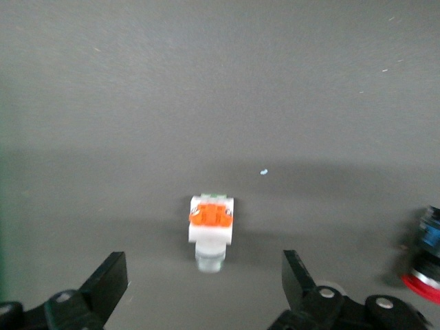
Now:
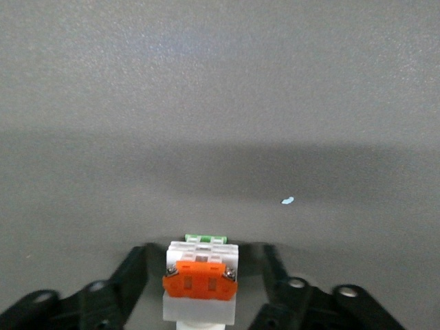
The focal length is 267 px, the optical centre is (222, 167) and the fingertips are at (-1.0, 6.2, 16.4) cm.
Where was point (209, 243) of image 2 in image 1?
[215, 198]
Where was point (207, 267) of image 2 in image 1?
[215, 208]
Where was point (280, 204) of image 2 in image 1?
[259, 174]
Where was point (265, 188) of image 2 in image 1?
[250, 164]
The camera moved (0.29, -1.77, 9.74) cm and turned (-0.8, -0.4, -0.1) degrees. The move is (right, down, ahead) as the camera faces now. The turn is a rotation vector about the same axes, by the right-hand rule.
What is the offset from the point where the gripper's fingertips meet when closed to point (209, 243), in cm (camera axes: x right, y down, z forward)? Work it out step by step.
Same point in image 1: (215, 198)
Lens distortion: small
With the camera's turn undone = (215, 198) rotated by (0.8, 0.4, 0.1) degrees = (217, 194)
Disparity in y = 194 - 243 = -49 px
Pixels from centre = 194 - 167 = 27 px
Depth = (focal length * move down - pixels from centre * move ahead) / disparity = (267 * (-1.77) - 27 * 9.74) / (-49) = (-472.59 - 262.98) / (-49) = -735.57 / (-49) = 15.0 cm
Right of the camera = (x - centre x) * depth / focal length = (209 - 222) * 15.0 / 267 = -0.7 cm
Down from the camera = (y - centre y) * depth / focal length = (243 - 167) * 15.0 / 267 = 4.3 cm
Offset = (right, down, depth) - fingertips = (-0.7, 4.3, 15.0) - (-1.0, 6.2, 16.4) = (0.3, -1.9, -1.4) cm
Would the fingertips close on that exact spot? no
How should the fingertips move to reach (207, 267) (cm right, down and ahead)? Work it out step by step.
Same point in image 1: (215, 208)
Lens distortion: small
With the camera's turn undone = (215, 208) rotated by (0.8, 0.4, 0.1) degrees = (217, 204)
Disparity in y = 204 - 267 = -63 px
Pixels from centre = 204 - 167 = 37 px
Depth = (focal length * move down - pixels from centre * move ahead) / disparity = (267 * (-1.77) - 37 * 9.74) / (-63) = (-472.59 - 360.38) / (-63) = -832.97 / (-63) = 13.2 cm
Right of the camera = (x - centre x) * depth / focal length = (207 - 222) * 13.2 / 267 = -0.7 cm
Down from the camera = (y - centre y) * depth / focal length = (267 - 167) * 13.2 / 267 = 4.9 cm
Offset = (right, down, depth) - fingertips = (-0.7, 4.9, 13.2) - (-1.0, 6.2, 16.4) = (0.3, -1.3, -3.2) cm
Would the fingertips close on that exact spot? maybe
